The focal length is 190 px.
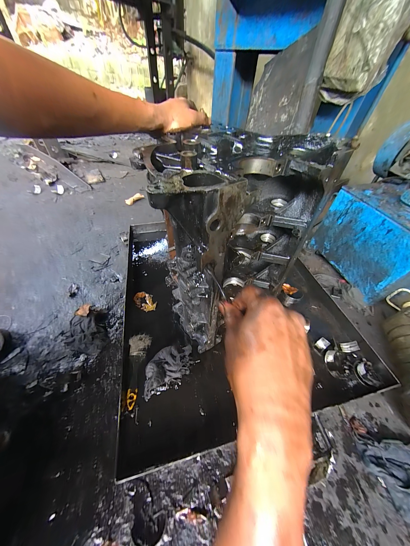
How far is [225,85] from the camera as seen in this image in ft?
3.962

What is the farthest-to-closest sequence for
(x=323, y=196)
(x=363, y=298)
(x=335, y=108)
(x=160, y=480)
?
1. (x=335, y=108)
2. (x=363, y=298)
3. (x=160, y=480)
4. (x=323, y=196)

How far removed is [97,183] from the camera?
127.2 centimetres

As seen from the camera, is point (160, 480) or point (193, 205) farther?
point (160, 480)

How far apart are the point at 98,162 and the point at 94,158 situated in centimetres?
4.1

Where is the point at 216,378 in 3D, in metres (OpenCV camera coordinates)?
(0.031, 0.275, 0.483)

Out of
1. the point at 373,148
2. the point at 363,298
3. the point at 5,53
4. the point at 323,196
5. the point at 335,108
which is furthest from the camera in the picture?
the point at 373,148

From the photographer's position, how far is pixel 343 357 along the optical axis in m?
0.560

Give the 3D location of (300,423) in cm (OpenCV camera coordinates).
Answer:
(6.2, 9.8, 12.1)

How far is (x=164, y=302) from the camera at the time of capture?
66.0 cm

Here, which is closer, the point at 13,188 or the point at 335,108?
the point at 335,108

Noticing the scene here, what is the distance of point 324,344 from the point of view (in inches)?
22.06

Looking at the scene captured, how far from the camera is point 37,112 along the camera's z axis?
21.6cm

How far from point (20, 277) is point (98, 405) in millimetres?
590

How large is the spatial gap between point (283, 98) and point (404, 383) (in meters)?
1.134

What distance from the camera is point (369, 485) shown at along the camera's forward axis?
15.51 inches

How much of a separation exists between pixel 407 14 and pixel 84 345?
1.345 meters

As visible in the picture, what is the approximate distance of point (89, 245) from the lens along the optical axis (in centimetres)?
83.9

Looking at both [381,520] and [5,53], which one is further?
[381,520]

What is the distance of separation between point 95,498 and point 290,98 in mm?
1385

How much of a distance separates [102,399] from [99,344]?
0.485 feet

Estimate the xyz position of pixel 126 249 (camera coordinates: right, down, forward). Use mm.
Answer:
(-359, -106, 847)

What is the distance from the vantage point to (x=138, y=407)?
0.441 m
